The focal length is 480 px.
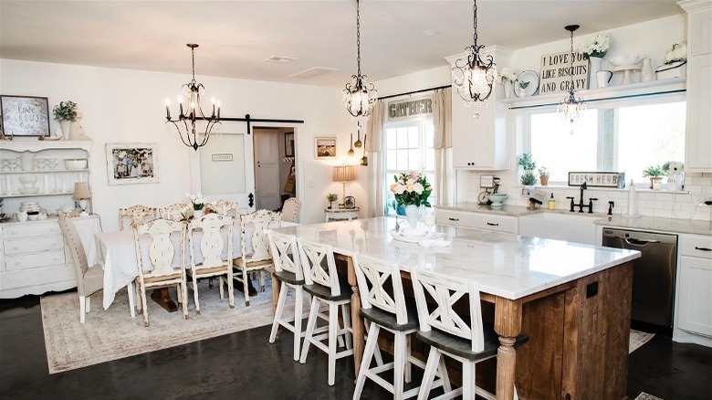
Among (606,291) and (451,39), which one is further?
(451,39)

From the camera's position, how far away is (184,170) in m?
6.83

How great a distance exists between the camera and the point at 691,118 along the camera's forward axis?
4074mm

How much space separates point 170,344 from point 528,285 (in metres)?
3.06

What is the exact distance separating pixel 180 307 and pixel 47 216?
221 cm

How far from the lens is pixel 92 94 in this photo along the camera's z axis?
6.11 m

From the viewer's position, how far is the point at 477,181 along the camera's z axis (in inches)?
247

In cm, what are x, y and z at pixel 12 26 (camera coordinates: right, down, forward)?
(-308, -156, 433)

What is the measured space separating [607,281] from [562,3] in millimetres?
2453

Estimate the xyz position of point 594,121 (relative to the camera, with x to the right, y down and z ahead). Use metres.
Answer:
(2.56, -0.84, 5.18)

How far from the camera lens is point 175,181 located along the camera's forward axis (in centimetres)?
677

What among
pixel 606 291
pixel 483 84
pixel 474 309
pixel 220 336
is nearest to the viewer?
pixel 474 309

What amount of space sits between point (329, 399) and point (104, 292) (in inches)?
101

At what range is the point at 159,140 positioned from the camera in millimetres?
6598

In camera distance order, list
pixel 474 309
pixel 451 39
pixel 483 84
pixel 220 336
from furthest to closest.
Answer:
pixel 451 39
pixel 220 336
pixel 483 84
pixel 474 309

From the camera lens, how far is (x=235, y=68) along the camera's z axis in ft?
21.1

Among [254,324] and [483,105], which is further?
[483,105]

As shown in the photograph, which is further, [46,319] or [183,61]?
[183,61]

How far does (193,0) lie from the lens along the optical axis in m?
3.78

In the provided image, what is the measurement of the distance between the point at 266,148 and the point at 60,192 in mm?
4741

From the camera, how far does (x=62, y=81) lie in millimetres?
5926

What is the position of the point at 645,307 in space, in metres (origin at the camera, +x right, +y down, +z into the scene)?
(2.48, 0.92, 4.12)

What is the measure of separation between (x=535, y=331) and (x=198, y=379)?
7.55 feet
